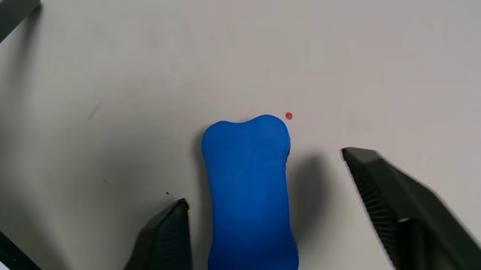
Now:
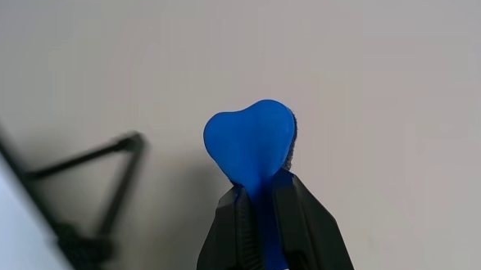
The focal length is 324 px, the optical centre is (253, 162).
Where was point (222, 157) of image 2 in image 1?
moved
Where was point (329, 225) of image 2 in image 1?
on the gripper
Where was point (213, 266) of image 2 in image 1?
on the gripper
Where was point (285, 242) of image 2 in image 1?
on the gripper
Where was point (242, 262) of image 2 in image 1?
on the gripper
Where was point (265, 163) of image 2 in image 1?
moved
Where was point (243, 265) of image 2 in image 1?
on the gripper
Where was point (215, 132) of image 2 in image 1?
moved
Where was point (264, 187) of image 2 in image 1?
moved
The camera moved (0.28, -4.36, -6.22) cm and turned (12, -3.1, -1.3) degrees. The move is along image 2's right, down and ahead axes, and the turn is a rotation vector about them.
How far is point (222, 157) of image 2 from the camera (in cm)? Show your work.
In image 1: it moved, so can't triangulate
Estimated depth ≈ 13.3 cm
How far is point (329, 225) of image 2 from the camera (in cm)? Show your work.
In image 1: it moves with the camera, so can't triangulate
Estimated depth ≈ 9.5 cm
